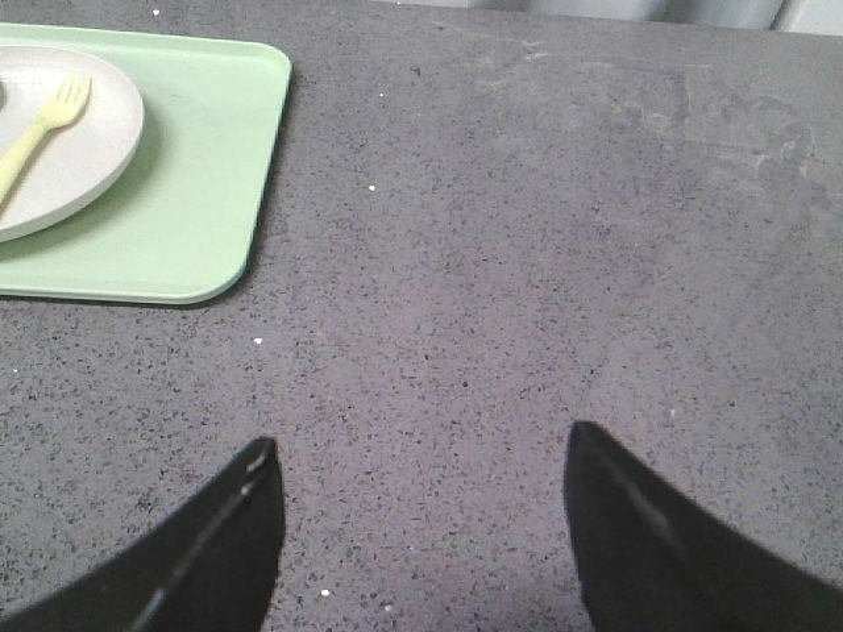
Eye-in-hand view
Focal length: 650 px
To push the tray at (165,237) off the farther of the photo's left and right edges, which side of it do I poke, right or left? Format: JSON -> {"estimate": "left"}
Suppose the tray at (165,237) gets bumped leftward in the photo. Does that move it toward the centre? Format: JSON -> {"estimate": "no"}
